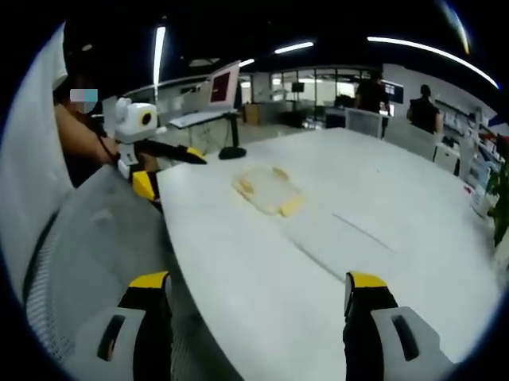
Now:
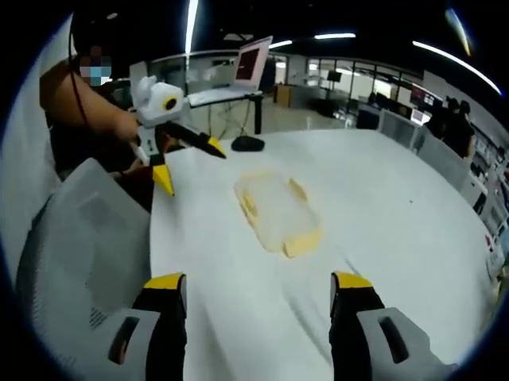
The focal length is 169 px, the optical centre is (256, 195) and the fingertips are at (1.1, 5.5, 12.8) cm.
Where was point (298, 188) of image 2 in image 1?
[283, 173]
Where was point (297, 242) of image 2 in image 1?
[289, 205]
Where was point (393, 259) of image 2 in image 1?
[373, 209]
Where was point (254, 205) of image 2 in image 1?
[251, 187]
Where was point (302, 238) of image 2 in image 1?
[293, 203]
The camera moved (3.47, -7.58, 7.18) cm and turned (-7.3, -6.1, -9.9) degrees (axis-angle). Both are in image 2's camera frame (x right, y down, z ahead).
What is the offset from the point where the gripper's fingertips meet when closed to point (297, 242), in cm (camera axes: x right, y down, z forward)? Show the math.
Same point in image 1: (289, 205)
Lens distortion: small
Corrected for the turn = (289, 205) rotated by (7.3, 6.1, 9.9) degrees = (308, 191)
Parallax in y = 191 - 242 = -51 px
Pixels from centre = 191 - 195 = -4 px
Depth = (focal length * move down - pixels from centre * move ahead) / parallax = (169 * (-7.58) - (-4) * 7.18) / (-51) = (-1281.02 - (-28.72)) / (-51) = -1252.3 / (-51) = 24.6 cm
Right of the camera: about 6.1 cm
Down from the camera: about 7.2 cm
Offset = (right, down, depth) - fingertips = (6.1, 7.2, 24.6) - (1.1, 5.5, 12.8) = (5.0, 1.7, 11.8) cm
Between the fingers? no
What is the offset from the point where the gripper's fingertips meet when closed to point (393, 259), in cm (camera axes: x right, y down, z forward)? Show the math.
Same point in image 1: (373, 209)
Lens distortion: too large to triangulate
Estimated depth: about 20.4 cm
Right of the camera: about 23.6 cm
Down from the camera: about 11.2 cm
Offset = (right, down, depth) - fingertips = (23.6, 11.2, 20.4) - (1.1, 5.5, 12.8) = (22.5, 5.7, 7.6) cm
Between the fingers? no
